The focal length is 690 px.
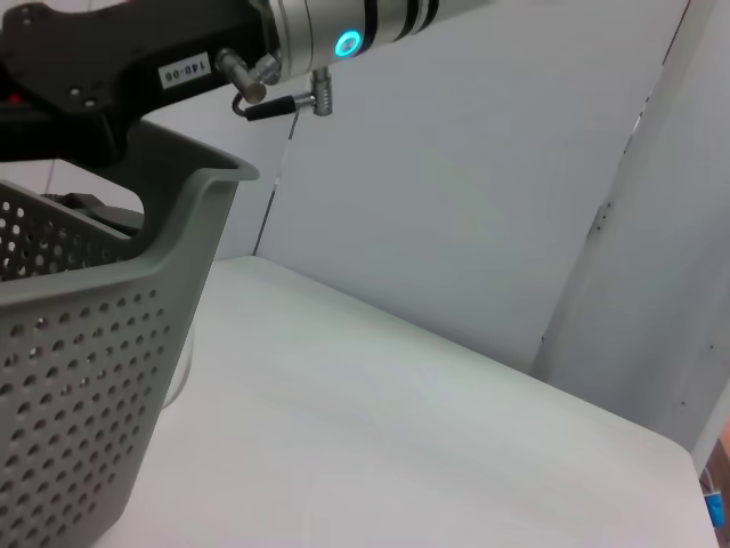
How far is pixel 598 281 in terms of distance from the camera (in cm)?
83.3

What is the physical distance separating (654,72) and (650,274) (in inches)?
8.99

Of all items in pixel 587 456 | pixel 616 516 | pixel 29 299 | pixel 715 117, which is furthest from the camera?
pixel 715 117

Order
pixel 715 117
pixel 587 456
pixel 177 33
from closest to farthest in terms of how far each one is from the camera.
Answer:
pixel 177 33, pixel 587 456, pixel 715 117

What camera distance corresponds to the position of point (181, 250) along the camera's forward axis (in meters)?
0.28

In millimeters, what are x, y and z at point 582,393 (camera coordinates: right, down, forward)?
(276, 141, 858)

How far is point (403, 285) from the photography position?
896mm

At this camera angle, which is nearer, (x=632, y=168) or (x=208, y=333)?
(x=208, y=333)

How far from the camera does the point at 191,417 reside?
0.48m

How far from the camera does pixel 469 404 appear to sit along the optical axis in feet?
2.23

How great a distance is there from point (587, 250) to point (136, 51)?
65.7 cm

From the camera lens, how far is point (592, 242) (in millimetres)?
830

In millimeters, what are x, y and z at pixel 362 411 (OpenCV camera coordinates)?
(4, 110, 576)

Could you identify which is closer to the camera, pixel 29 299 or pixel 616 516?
pixel 29 299

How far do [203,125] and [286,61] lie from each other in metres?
0.43

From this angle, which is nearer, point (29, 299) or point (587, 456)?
point (29, 299)

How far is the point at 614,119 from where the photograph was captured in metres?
0.80

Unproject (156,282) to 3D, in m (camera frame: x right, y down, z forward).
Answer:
(-0.079, 0.002, 0.275)

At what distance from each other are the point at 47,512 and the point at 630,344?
0.72 m

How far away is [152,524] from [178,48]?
0.774 ft

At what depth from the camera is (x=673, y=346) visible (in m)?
0.82

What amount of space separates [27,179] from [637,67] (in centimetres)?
63.9

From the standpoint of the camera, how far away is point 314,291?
871mm
